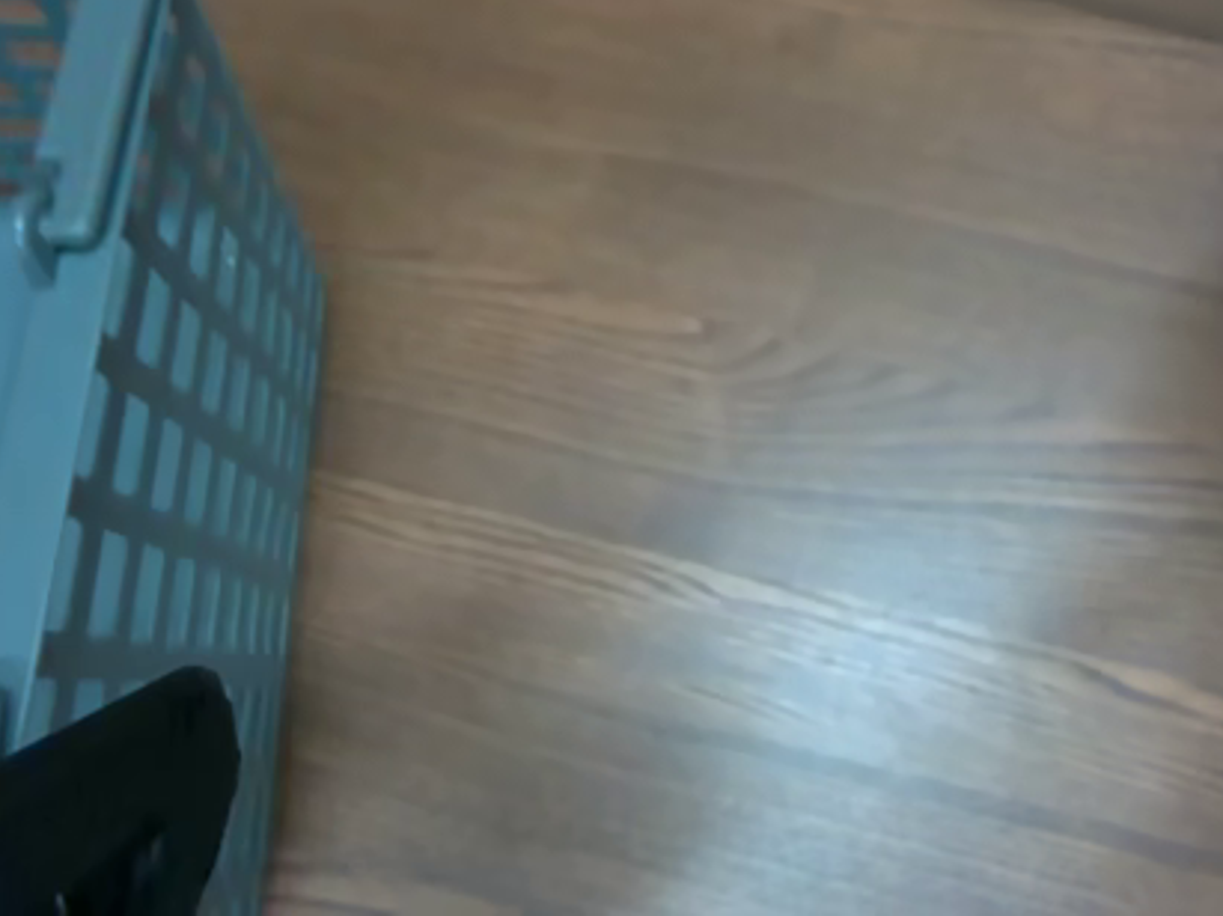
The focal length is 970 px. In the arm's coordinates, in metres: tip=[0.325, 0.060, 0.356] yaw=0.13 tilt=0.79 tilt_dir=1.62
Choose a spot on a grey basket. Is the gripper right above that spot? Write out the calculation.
Grey basket: pixel (49, 289)
Going straight down, the gripper lands at: (651, 721)
Error right in the picture: about -0.138 m
Error up in the picture: about 0.087 m
Picture right, in the arm's axes = (cos(yaw), sin(yaw)) = (cos(0.13), sin(0.13)) = (0.992, 0.130)
Picture up, in the arm's axes = (-sin(yaw), cos(yaw)) = (-0.130, 0.992)
Move = error right * picture right + error up * picture up = -0.138 * (0.992, 0.130) + 0.087 * (-0.130, 0.992) = (-0.148, 0.068) m
Goal = tip + move = (0.325, 0.060) + (-0.148, 0.068) = (0.177, 0.128) m
Length of the move = sqrt((-0.148)^2 + 0.068^2) = 0.163 m
Lined up (within 0.02 m)? 0.163 >= 0.02, so no
